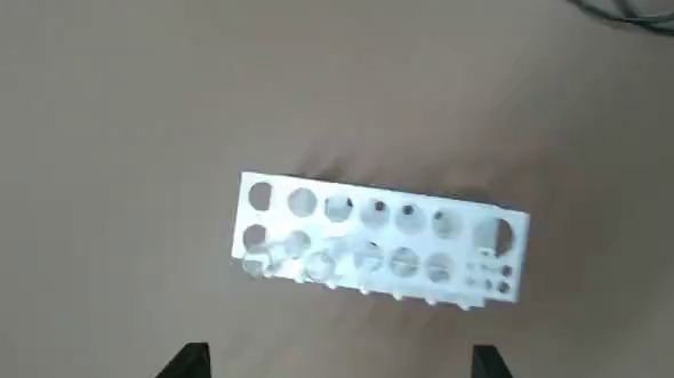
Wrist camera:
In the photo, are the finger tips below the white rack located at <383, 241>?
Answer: yes
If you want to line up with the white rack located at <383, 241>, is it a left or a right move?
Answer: right
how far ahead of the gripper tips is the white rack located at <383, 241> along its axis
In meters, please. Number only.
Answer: 0.189
